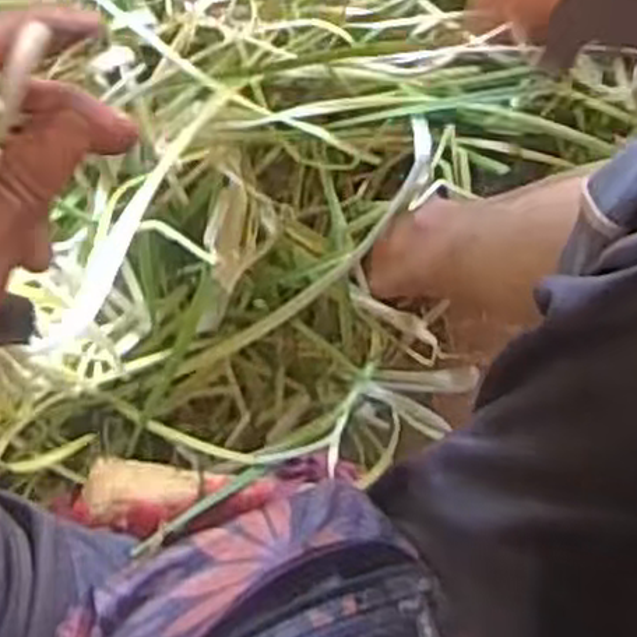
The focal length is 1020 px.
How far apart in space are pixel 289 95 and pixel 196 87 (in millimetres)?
67

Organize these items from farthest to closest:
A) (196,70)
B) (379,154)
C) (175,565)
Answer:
1. (379,154)
2. (196,70)
3. (175,565)

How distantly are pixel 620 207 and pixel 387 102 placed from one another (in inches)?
11.98

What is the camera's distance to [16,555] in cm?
47.9

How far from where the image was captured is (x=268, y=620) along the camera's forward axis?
48.5 cm

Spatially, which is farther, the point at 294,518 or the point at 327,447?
the point at 327,447

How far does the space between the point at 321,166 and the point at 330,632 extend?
0.327 meters

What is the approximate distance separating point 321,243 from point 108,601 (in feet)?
0.991

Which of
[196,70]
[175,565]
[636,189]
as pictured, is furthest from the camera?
[196,70]

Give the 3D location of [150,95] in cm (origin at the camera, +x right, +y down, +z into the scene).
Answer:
(-11.1, -14.7, 65.5)

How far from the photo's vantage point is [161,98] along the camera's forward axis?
0.661m

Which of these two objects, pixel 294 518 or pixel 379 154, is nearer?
pixel 294 518

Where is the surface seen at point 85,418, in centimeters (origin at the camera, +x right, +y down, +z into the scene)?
(-17.7, 7.6, 76.8)

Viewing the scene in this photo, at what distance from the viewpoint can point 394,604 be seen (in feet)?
1.631

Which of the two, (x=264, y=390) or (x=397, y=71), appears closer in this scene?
(x=397, y=71)

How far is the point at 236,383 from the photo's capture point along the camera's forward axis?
77.2cm

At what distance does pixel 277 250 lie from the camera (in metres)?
0.707

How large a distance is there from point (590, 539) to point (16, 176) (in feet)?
0.902

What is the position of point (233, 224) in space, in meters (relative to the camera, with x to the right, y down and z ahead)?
(-0.057, -0.064, 0.682)

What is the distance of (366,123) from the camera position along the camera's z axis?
0.699 metres

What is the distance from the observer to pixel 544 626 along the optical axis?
46.0 cm

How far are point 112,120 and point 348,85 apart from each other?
430mm

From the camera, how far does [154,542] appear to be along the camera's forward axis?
0.568 meters
